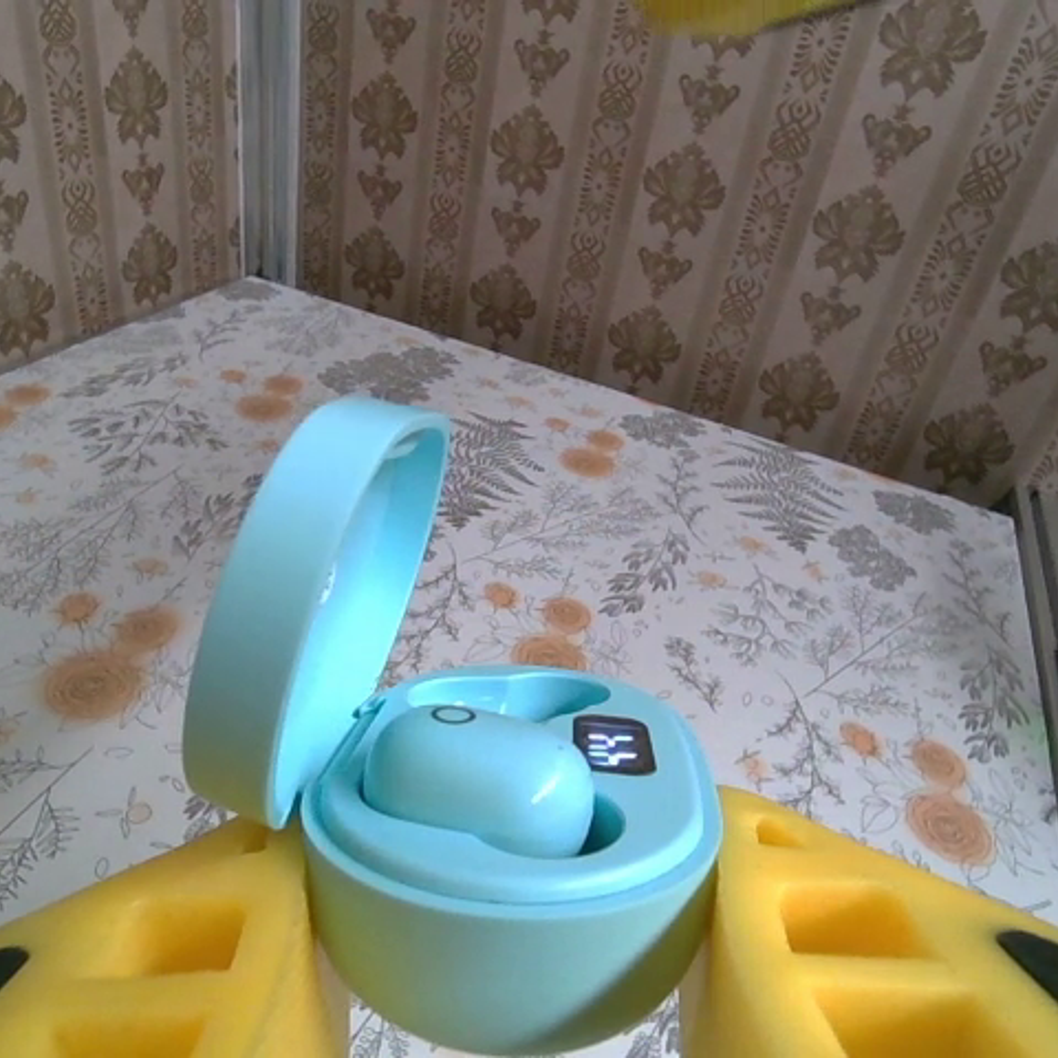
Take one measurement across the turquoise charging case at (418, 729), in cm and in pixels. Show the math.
True size ≈ 5.3 cm
Opposite edges: (249, 514), (642, 1015)
Size in the image = √((642 - 249)² + (1015 - 514)²) = 637 px
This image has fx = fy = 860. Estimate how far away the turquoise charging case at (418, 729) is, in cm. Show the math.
Distance from the camera = focal length · true size / size in the image = 860 · 5.3 / 637 = 7.2 cm
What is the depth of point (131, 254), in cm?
73.7
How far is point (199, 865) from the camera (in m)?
0.079
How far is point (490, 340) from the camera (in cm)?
84.0
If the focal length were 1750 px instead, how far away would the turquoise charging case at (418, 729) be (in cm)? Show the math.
Distance from the camera = focal length · true size / size in the image = 1750 · 5.3 / 637 = 14.6 cm
